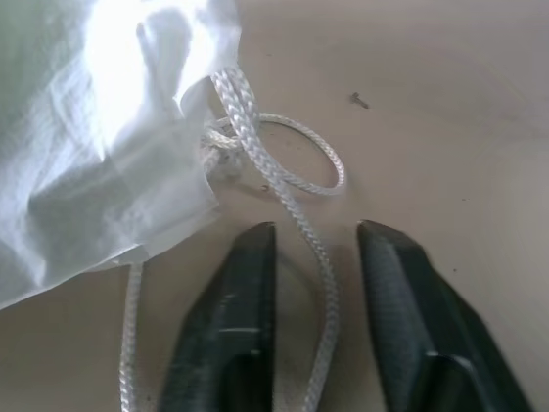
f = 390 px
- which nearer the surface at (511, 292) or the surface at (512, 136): surface at (511, 292)
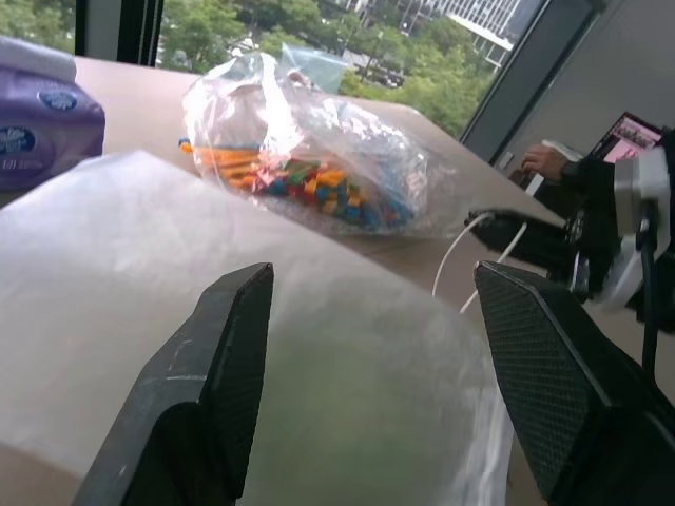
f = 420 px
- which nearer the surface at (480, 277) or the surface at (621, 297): surface at (480, 277)
